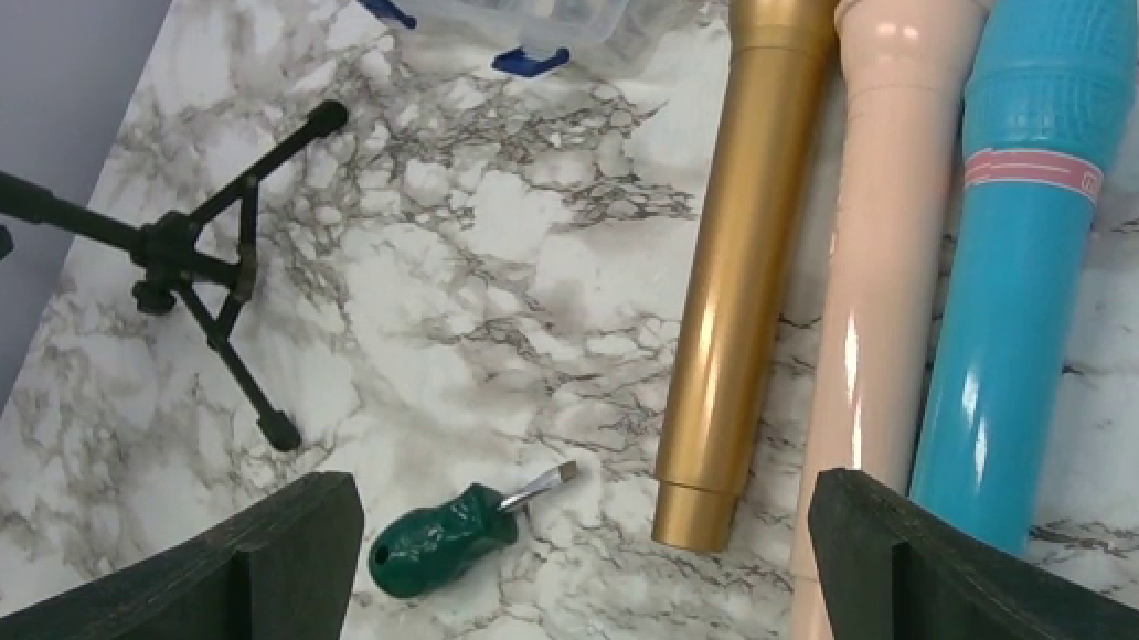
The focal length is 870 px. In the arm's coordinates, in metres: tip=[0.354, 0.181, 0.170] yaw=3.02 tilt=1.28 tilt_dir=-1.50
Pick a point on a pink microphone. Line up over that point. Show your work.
Pink microphone: pixel (910, 18)
Spot straight below the gripper: (870, 581)
Gap right in the picture: about 0.048 m
Gap up in the picture: about 0.158 m
Picture right, in the arm's axes = (cos(yaw), sin(yaw)) = (cos(3.02), sin(3.02)) = (-0.993, 0.121)
Picture up, in the arm's axes = (-sin(yaw), cos(yaw)) = (-0.121, -0.993)
Move = gap right * picture right + gap up * picture up = 0.048 * (-0.993, 0.121) + 0.158 * (-0.121, -0.993) = (-0.067, -0.151) m
Target = tip + move = (0.354, 0.181) + (-0.067, -0.151) = (0.287, 0.030) m
Length of the move = sqrt((-0.067)^2 + (-0.151)^2) = 0.165 m
Already lined up (within 0.02 m)? 0.165 >= 0.02, so no
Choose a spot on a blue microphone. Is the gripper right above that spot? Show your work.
Blue microphone: pixel (1051, 73)
Spot straight below the gripper: (870, 581)
Gap right in the picture: about 0.081 m
Gap up in the picture: about 0.125 m
Picture right, in the arm's axes = (cos(yaw), sin(yaw)) = (cos(3.02), sin(3.02)) = (-0.993, 0.121)
Picture up, in the arm's axes = (-sin(yaw), cos(yaw)) = (-0.121, -0.993)
Move = gap right * picture right + gap up * picture up = 0.081 * (-0.993, 0.121) + 0.125 * (-0.121, -0.993) = (-0.096, -0.114) m
Target = tip + move = (0.354, 0.181) + (-0.096, -0.114) = (0.258, 0.067) m
Length of the move = sqrt((-0.096)^2 + (-0.114)^2) = 0.149 m
Lined up (within 0.02 m)? 0.149 >= 0.02, so no
